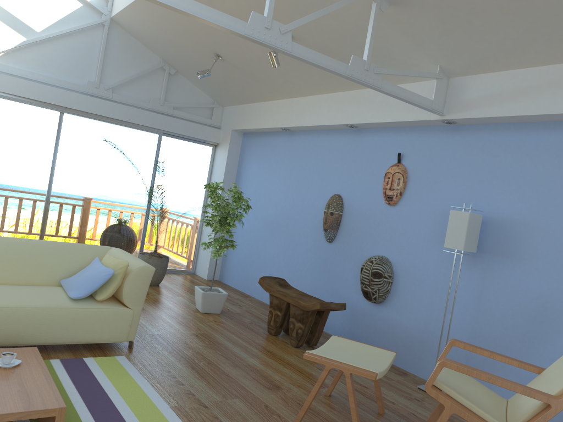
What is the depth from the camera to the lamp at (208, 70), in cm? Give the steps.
Edge pixels: (220, 56), (198, 78)
True size across the view ≈ 37.3 cm
Apparent size = sqrt((220 - 198)^2 + (78 - 56)^2) = 31 px
Focal length ≈ 490 px
Depth = focal length * true size / apparent size = 490 * 37.3 / 31 = 589.6 cm
